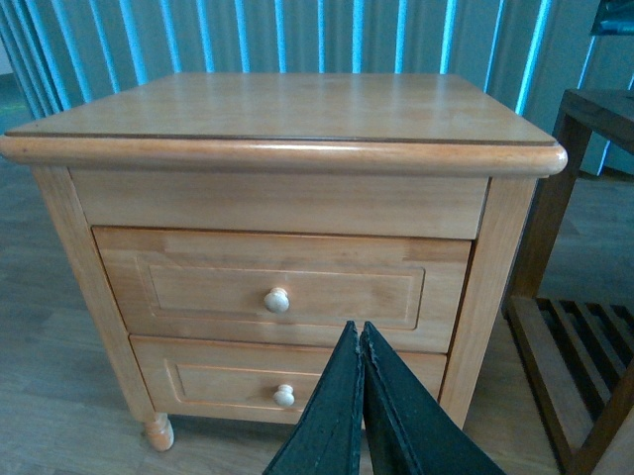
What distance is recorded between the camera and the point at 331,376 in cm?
7.6

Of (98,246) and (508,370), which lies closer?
(98,246)

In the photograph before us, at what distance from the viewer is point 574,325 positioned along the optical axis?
772mm

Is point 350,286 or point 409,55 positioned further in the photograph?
point 409,55

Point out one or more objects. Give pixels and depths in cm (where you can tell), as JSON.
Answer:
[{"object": "wooden nightstand", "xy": [288, 110]}, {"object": "dark slatted shelf", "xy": [570, 367], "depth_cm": 68.2}]

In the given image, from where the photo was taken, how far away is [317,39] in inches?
55.84

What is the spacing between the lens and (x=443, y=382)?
1.502ft

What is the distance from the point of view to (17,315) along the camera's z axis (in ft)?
2.970

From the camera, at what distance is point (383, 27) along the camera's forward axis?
4.381ft

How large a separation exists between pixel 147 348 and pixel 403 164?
1.224 ft

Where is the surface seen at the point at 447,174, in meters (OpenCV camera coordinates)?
(0.104, -0.054, 0.317)

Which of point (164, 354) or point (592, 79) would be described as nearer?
point (164, 354)

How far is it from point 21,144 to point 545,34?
144.1cm

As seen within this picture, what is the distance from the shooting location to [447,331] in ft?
1.363

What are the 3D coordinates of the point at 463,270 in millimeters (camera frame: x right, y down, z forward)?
(138, 27, 375)

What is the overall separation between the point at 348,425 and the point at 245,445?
634mm

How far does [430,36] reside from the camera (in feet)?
4.279

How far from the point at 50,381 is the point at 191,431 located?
319mm
